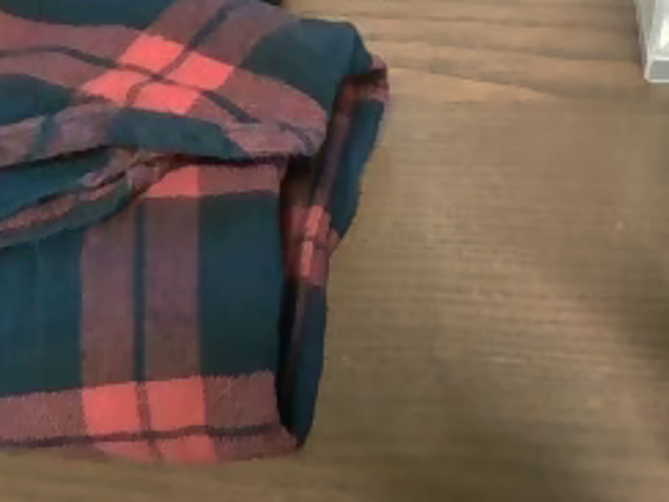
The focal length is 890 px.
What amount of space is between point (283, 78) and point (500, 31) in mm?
113

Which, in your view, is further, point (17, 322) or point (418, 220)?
point (418, 220)

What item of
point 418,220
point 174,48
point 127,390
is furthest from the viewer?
point 418,220

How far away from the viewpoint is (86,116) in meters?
0.226

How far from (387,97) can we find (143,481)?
0.151m

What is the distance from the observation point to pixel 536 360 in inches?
9.13

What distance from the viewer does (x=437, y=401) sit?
22.6 centimetres

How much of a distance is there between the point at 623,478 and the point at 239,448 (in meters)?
0.093

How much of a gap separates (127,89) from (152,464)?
9.6 cm

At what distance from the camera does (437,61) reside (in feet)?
1.028

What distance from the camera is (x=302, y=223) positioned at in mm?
240

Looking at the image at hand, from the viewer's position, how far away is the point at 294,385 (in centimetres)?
21.5

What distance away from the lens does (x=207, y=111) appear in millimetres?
233

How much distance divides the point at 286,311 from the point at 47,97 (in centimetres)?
8.2

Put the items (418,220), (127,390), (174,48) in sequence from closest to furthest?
(127,390) < (174,48) < (418,220)

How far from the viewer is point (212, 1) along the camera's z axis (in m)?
0.257

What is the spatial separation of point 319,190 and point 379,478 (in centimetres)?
8.1

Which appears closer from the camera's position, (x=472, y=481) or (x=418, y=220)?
(x=472, y=481)

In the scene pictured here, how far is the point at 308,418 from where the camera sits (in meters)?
0.222

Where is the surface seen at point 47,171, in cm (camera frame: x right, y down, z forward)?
(-7.0, -1.9, 22.3)

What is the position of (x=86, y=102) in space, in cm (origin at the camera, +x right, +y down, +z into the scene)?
(-6.3, -3.7, 23.4)

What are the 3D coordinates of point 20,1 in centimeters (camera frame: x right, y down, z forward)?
(-9.0, -7.1, 26.5)

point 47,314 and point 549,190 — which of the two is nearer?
point 47,314
